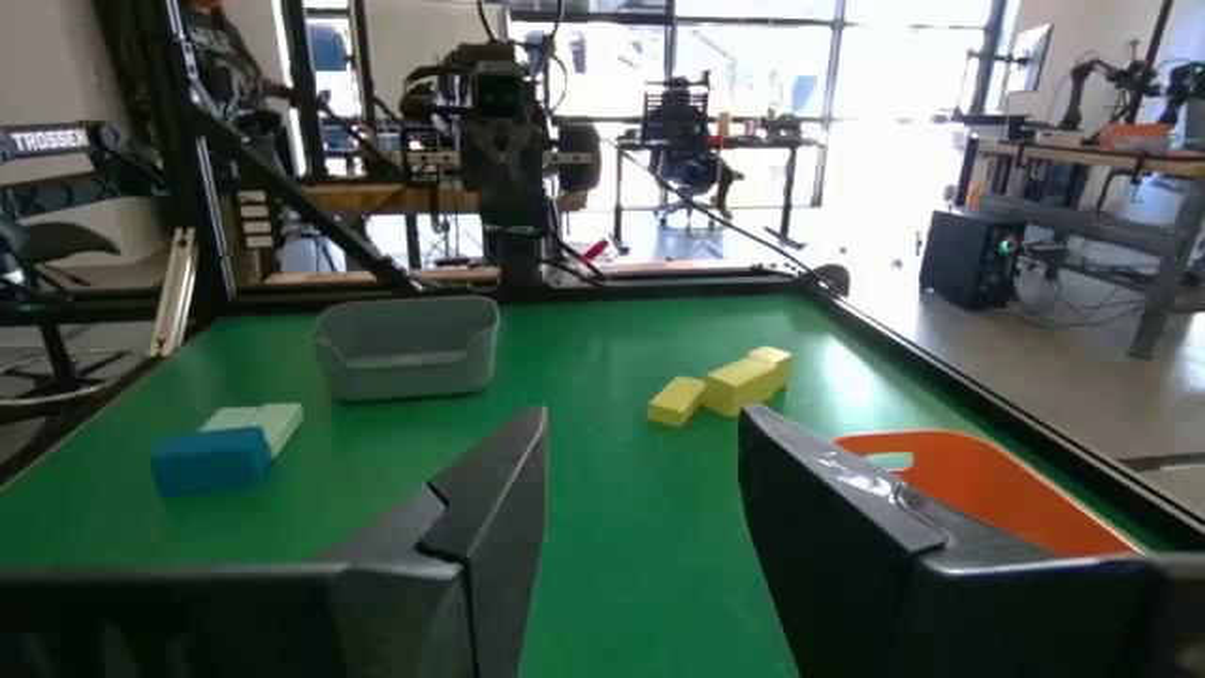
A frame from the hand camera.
Suppose the picture is mirrored left-to-right. Is the blue block seen at [208, 462] then to the left or right of the yellow block seen at [674, 403]?
1. right
2. left
1
To find the blue block seen at [208, 462] in a copy of this photo flipped top-to-bottom, should you look on the left or right?
1. left
2. right
1
